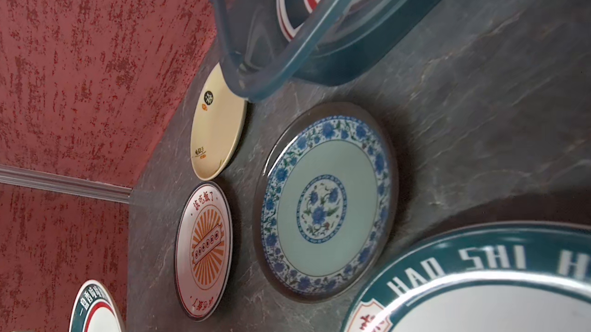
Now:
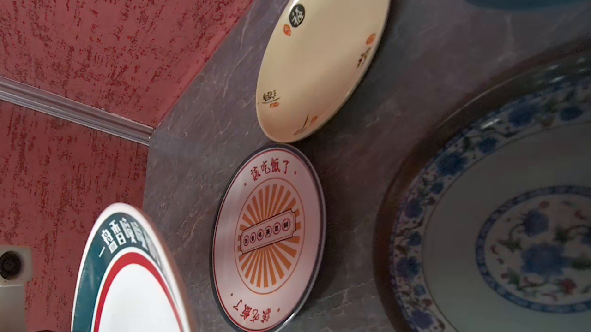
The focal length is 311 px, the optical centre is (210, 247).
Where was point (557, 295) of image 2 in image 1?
[324, 232]
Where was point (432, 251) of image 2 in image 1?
[281, 226]
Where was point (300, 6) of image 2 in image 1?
[209, 92]
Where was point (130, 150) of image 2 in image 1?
[113, 209]
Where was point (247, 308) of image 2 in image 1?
[200, 302]
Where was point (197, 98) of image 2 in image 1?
[159, 159]
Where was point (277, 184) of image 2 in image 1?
[209, 209]
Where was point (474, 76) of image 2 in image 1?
[287, 125]
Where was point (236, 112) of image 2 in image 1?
[183, 165]
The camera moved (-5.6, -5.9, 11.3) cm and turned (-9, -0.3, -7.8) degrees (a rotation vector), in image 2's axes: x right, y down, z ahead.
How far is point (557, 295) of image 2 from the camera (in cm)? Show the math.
In image 1: (324, 232)
Lens distortion: small
Without the rotation = (324, 232) rotated by (9, 0.3, 7.8) degrees = (332, 199)
Shift in x = 332 - 557 = -225 px
Pixels from centre = 332 - 210 = 122 px
Depth = (focal length × move right - pixels from centre × move ahead) / shift = (311 × (-5.6) - 122 × 11.3) / (-225) = (-1741.6 - 1378.6) / (-225) = -3120.2 / (-225) = 13.9 cm
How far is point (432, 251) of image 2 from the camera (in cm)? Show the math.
In image 1: (281, 226)
Lens distortion: small
Without the rotation = (281, 226) rotated by (9, 0.3, 7.8) degrees = (290, 186)
Shift in x = 290 - 432 = -142 px
Pixels from centre = 290 - 210 = 80 px
Depth = (focal length × move right - pixels from centre × move ahead) / shift = (311 × (-5.6) - 80 × 11.3) / (-142) = (-1741.6 - 904) / (-142) = -2645.6 / (-142) = 18.6 cm
